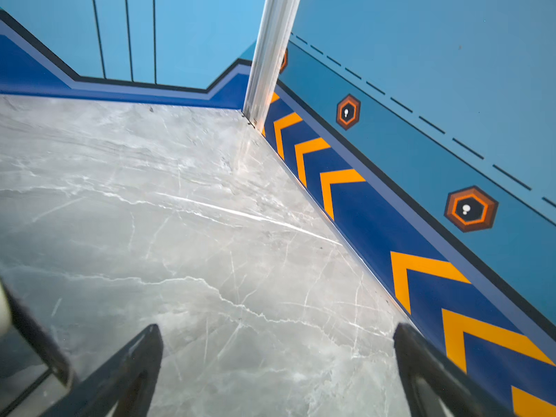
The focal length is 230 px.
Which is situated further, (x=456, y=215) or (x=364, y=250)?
(x=364, y=250)

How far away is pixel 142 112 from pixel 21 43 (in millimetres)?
148

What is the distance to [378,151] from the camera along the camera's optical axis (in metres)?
0.323

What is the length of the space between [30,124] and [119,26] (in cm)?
17.8

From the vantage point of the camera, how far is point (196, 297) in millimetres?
204

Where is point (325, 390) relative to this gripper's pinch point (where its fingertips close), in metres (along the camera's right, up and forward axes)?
(0.037, -0.086, 0.092)

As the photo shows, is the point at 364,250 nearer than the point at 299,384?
No

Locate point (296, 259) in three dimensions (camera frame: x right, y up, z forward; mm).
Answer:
(21, -53, 268)

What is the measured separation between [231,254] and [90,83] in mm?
352

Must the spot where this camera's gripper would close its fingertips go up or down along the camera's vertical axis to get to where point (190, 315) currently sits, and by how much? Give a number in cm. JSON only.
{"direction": "down", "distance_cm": 3.3}

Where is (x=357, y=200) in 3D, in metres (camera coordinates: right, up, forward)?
(0.124, 0.012, 0.364)

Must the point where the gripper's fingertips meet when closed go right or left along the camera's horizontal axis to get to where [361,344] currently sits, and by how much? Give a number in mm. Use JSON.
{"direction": "right", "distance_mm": 79}

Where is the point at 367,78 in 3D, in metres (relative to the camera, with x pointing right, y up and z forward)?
(0.124, 0.168, 0.320)

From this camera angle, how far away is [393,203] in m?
0.318

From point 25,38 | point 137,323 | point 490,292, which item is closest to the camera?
point 137,323

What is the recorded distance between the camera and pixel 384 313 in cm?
25.6

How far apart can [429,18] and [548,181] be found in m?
0.193

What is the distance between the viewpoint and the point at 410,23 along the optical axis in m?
0.267

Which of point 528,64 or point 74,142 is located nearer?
point 528,64

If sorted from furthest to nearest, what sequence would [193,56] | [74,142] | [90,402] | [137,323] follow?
[193,56] → [74,142] → [137,323] → [90,402]

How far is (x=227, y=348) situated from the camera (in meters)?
0.185

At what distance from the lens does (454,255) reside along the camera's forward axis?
0.884 ft

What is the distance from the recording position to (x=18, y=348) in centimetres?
14.7

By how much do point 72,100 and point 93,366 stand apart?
1.114 feet

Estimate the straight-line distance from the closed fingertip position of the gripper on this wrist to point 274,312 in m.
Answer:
0.127

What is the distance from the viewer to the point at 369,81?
31.8 centimetres

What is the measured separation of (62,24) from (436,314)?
23.68 inches
